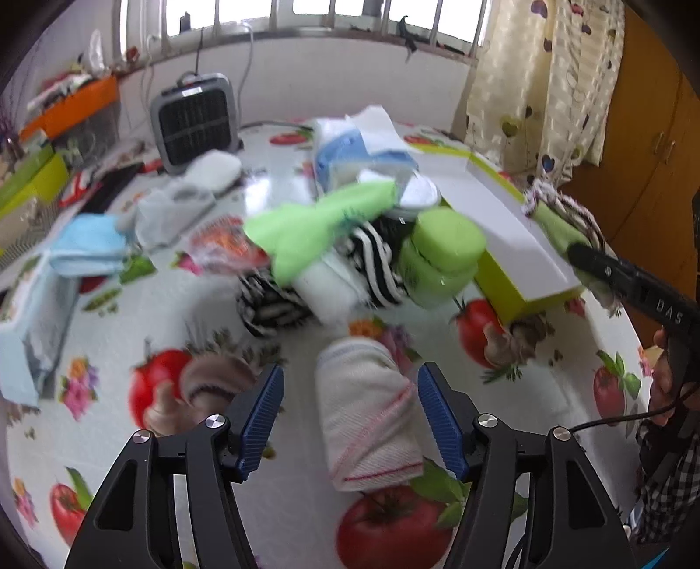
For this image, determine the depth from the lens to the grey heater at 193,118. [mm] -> 247 mm
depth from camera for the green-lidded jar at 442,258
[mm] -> 161 mm
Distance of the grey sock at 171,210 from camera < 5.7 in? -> No
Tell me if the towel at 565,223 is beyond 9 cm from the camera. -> Yes
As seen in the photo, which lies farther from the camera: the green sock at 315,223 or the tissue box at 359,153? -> The tissue box
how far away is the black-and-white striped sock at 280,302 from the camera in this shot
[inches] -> 6.2 in
